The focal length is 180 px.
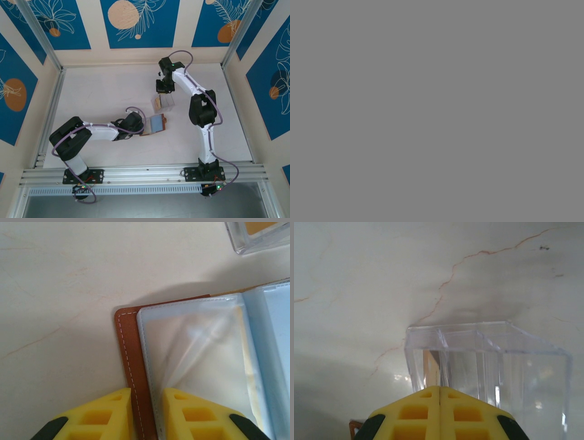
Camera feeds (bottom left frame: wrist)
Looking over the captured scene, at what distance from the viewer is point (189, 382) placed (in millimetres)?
96

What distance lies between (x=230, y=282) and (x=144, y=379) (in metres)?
0.092

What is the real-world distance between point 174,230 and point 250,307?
2.65 inches

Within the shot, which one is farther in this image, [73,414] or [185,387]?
[185,387]

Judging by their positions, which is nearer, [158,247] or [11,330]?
[11,330]

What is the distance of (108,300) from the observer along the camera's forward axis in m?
0.095

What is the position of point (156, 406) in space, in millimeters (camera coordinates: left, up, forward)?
(-6, -40, 94)

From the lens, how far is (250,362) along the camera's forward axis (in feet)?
0.327

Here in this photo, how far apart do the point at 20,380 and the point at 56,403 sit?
0.061 ft

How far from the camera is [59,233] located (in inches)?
3.52

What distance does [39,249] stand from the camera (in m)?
0.085

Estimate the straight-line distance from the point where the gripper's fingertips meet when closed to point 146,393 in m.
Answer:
0.002

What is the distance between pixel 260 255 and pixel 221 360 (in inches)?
4.04

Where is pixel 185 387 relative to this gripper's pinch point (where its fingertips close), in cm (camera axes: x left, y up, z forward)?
(-2.0, 0.5, 0.2)

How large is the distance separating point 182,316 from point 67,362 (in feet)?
0.205

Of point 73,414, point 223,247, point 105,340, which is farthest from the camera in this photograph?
point 223,247

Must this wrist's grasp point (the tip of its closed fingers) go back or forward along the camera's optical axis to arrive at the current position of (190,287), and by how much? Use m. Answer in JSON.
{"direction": "forward", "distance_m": 0.021}

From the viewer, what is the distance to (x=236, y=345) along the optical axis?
0.323 ft

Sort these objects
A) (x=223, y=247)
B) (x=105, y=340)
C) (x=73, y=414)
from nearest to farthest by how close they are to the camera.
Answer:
(x=73, y=414) < (x=105, y=340) < (x=223, y=247)

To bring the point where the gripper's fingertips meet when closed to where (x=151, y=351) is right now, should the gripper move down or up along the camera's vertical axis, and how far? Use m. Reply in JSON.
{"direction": "up", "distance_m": 0.024}

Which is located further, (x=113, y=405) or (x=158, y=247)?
(x=158, y=247)

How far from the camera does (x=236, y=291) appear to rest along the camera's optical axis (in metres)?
0.125

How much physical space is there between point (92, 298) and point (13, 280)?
35 millimetres

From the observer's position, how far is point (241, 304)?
9.9cm

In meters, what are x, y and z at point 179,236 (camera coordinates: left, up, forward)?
(-0.022, 0.061, 0.115)

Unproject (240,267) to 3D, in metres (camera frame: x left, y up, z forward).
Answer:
(-0.071, 0.047, 0.133)

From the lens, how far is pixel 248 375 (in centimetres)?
9.9
